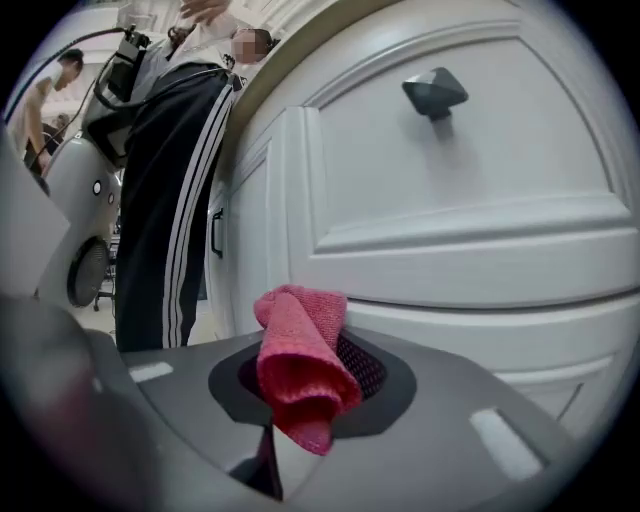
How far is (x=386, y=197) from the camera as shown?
9.2 centimetres

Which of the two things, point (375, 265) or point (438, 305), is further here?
point (375, 265)

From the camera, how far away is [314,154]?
13.0 centimetres

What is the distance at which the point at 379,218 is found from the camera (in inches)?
3.75

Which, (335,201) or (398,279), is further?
(335,201)

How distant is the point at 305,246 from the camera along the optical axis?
5.57 inches

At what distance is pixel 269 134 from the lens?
0.188m

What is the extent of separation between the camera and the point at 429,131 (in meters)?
0.067

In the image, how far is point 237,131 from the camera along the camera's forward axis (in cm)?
28.9

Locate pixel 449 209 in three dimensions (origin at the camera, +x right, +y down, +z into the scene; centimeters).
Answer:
(7.2, -2.5, 6.7)

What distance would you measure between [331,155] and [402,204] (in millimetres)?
77

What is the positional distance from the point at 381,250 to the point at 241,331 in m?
0.336

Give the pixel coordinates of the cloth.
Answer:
(300, 362)

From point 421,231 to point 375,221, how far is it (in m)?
0.030

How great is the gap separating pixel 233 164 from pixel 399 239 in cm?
40.0

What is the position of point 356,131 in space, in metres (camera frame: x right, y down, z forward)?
(0.030, -0.100, 0.101)

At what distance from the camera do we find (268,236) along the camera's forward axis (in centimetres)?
18.5

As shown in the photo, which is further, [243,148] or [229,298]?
[229,298]
